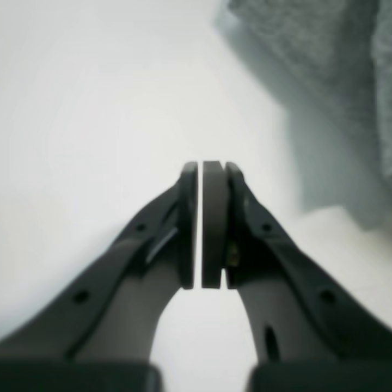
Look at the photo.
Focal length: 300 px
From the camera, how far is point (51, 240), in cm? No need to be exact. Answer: 17 centimetres
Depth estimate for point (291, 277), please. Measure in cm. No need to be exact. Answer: 7 centimetres
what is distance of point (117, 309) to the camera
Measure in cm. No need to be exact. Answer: 6 centimetres
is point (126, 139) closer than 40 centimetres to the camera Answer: yes
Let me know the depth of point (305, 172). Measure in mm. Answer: 158 millimetres
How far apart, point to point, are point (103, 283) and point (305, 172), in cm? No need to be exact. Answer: 13 centimetres
